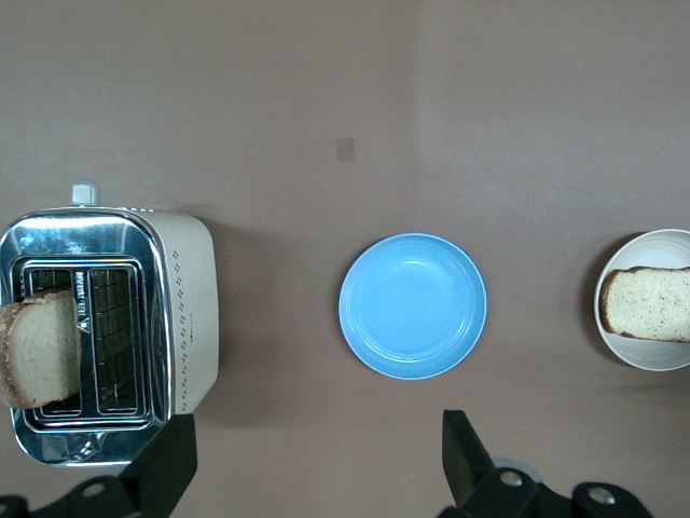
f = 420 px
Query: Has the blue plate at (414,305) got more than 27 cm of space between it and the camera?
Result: Yes
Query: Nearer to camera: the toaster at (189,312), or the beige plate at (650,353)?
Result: The toaster
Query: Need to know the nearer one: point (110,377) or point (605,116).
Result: Point (110,377)
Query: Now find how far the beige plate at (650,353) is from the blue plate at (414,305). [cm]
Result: 34.3 cm
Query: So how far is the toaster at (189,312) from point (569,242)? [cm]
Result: 50.4 cm
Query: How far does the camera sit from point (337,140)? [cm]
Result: 55.4 cm
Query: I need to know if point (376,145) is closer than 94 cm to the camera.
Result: Yes
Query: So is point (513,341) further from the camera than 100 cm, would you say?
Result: No
